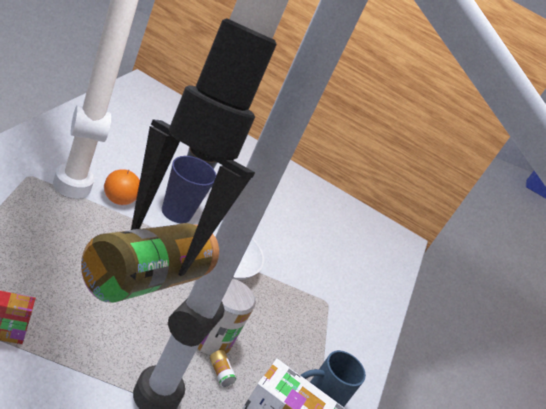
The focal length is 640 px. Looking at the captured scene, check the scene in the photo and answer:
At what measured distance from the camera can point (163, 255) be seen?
0.577m

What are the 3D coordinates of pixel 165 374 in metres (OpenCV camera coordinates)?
(-0.143, 0.228, 0.863)

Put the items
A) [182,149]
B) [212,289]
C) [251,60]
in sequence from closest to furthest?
[251,60] → [212,289] → [182,149]

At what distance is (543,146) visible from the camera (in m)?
0.575

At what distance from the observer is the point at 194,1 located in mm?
1532

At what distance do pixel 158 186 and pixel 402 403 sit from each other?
162.1cm

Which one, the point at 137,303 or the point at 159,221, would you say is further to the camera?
the point at 159,221

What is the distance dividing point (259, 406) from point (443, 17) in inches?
24.13

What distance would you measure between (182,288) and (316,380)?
28.4 centimetres

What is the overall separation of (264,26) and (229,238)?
267 millimetres

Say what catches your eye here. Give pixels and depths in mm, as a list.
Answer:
- mug [342,370]: 1027 mm
- jar [143,261]: 551 mm
- cup [185,191]: 1191 mm
- battery [223,368]: 981 mm

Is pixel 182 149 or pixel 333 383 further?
pixel 182 149

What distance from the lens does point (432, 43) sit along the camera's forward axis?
1386 mm

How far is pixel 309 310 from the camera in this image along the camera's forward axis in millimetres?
1204

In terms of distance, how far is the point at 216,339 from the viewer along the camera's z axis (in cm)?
99.4

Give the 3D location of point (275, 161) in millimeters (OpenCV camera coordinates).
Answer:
(3, -45, 670)

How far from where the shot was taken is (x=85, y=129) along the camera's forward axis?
3.596 feet

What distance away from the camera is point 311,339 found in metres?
1.146
